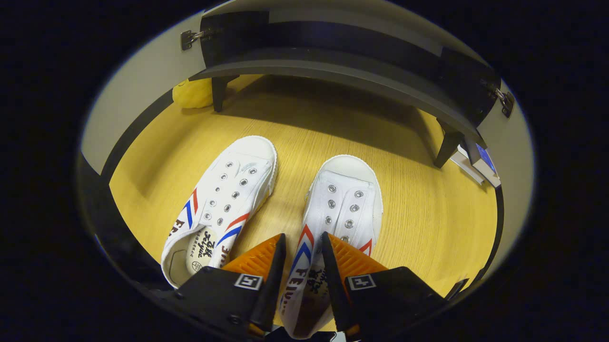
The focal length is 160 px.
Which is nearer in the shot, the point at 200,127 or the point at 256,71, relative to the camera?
the point at 256,71

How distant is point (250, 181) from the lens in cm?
14.3

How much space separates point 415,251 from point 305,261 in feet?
0.531

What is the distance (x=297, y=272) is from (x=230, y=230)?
70 mm

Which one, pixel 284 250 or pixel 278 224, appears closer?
pixel 284 250

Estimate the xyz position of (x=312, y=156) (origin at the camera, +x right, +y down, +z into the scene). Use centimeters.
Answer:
(1.1, -2.9, 20.5)

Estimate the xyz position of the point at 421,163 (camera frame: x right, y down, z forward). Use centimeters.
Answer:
(21.1, -2.2, 21.3)

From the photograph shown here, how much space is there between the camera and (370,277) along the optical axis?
2.36 inches

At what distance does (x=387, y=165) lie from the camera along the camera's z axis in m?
0.206

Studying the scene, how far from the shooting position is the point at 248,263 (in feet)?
0.277

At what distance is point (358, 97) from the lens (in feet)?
0.976

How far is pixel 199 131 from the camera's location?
0.721 ft

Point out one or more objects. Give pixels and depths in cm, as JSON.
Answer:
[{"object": "bench", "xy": [418, 237], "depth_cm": 15.1}]

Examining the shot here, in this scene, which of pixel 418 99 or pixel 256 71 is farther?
pixel 256 71

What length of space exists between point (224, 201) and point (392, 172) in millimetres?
223

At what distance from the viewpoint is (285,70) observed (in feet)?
0.446

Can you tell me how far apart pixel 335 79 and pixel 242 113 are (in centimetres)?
18.6

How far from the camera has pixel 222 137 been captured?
214 millimetres
